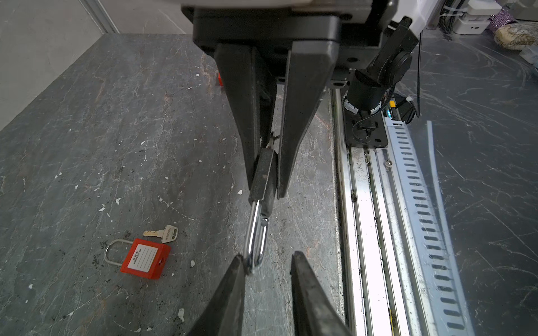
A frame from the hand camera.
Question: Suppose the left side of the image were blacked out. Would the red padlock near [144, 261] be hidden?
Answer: yes

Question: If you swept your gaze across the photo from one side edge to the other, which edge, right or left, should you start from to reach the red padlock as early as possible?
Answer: left

